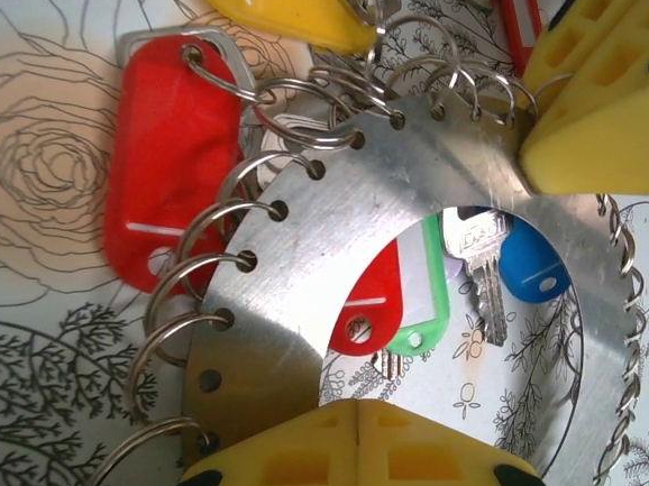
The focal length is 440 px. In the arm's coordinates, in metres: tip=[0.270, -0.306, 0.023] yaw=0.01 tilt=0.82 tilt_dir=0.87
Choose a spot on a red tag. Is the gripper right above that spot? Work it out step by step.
Red tag: at (171, 157)
Going straight down, the gripper lands at: (332, 411)
Error right in the picture ≈ -0.038 m
Error up in the picture ≈ 0.051 m
Picture right, in the arm's axes = (cos(yaw), sin(yaw)) = (cos(0.01), sin(0.01)) = (1.000, 0.010)
Picture up, in the arm's axes = (-sin(yaw), cos(yaw)) = (-0.010, 1.000)
Move = error right × picture right + error up × picture up = -0.038 × (1.000, 0.010) + 0.051 × (-0.010, 1.000) = (-0.039, 0.051) m
Goal = tip + move = (0.270, -0.306) + (-0.039, 0.051) = (0.231, -0.255) m
Length of the move = √((-0.039)² + 0.051²) = 0.064 m
Lined up (within 0.02 m)? 0.064 ≥ 0.02, so no
